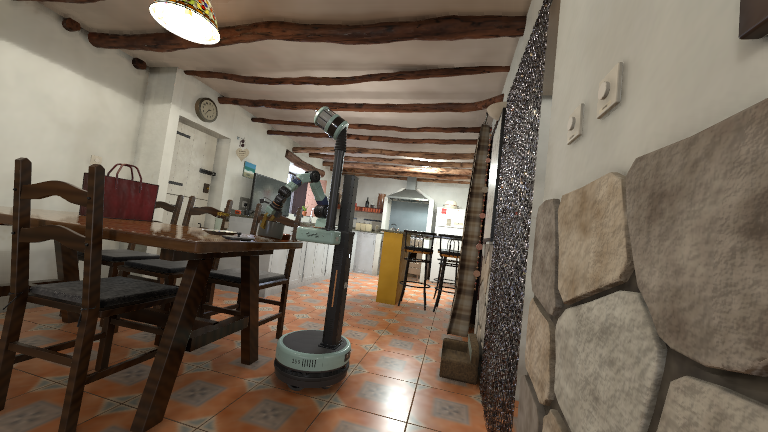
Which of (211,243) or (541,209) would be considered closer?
(541,209)

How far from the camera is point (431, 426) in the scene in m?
1.401

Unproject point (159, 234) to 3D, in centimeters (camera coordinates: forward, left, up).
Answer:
(119.5, 89.9, -7.4)

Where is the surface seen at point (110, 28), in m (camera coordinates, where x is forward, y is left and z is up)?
(2.335, 2.140, 1.467)

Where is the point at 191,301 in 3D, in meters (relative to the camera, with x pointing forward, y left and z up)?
(1.302, 0.839, -0.373)

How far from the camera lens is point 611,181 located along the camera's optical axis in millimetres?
522

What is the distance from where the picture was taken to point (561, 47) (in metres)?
0.965

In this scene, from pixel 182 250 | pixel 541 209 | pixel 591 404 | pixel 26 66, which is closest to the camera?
pixel 591 404

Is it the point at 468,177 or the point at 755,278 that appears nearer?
the point at 755,278

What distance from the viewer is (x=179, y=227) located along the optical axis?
184.0cm

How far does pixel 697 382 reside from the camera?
1.018ft

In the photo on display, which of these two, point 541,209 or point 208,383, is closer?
point 541,209

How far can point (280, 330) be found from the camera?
2223 millimetres

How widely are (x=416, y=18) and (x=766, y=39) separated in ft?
6.160

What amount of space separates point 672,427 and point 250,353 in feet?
6.249

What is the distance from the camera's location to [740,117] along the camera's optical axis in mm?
282

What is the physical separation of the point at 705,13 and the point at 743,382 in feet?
1.381

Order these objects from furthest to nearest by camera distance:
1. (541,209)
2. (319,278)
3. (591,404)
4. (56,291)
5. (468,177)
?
(468,177) > (319,278) > (56,291) > (541,209) > (591,404)

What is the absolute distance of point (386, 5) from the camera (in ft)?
5.788

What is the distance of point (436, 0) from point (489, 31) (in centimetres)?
36.1

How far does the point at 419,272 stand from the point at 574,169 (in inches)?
214.47

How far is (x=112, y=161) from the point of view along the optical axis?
2.673 meters

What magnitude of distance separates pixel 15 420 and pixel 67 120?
7.311ft
